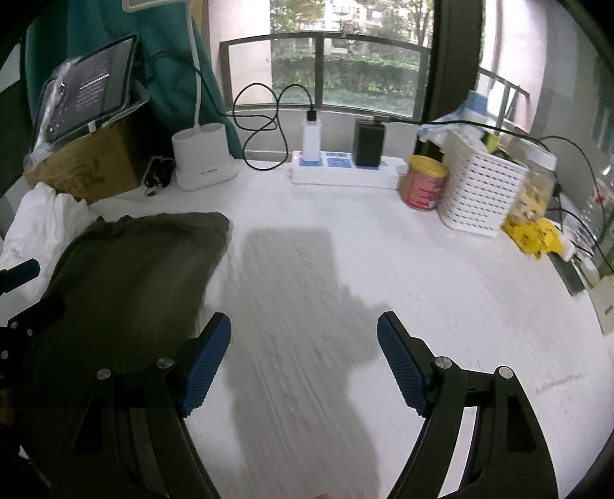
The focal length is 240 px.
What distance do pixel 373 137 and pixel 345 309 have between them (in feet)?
0.77

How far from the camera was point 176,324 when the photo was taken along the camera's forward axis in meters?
0.17

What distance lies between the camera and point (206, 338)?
88 mm

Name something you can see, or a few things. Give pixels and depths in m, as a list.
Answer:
- white basket [480, 192]: 0.221 m
- red-and-yellow tin [424, 182]: 0.270 m
- power strip [345, 169]: 0.320 m

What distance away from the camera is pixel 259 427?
0.411 ft

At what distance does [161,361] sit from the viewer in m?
0.07

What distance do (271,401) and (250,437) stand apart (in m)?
0.03

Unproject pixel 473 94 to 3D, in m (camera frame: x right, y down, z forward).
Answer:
(0.218, -0.200, 0.194)

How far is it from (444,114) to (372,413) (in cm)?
42.3

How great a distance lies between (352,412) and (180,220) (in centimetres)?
24.3

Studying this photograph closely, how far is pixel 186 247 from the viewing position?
0.21m

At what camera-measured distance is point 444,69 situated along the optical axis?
0.789 ft

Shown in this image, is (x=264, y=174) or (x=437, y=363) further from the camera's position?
(x=264, y=174)

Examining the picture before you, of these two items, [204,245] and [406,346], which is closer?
[406,346]

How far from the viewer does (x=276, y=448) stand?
11.4cm

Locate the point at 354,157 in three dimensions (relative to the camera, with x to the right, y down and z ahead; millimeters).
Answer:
(75, -138, 329)

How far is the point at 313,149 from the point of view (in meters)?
0.32

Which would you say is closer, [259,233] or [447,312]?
[447,312]
